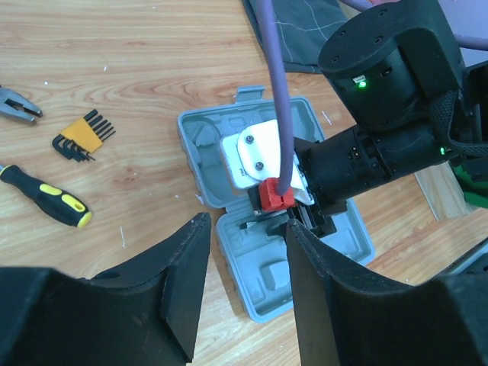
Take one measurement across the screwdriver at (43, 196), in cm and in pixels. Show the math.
Actual size ≈ 2.0 cm
Endpoints: (38, 206), (49, 185)
Size in pixels = √((49 - 38)² + (206 - 185)²) = 24 px
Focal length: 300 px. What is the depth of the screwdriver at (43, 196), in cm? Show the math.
Distance = focal length · actual size / size in pixels = 300 · 2.0 / 24 = 25.0 cm
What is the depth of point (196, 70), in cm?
39.9
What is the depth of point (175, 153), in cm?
35.0
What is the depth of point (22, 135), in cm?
29.0
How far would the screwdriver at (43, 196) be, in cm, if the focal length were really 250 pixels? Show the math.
Distance = focal length · actual size / size in pixels = 250 · 2.0 / 24 = 20.8 cm
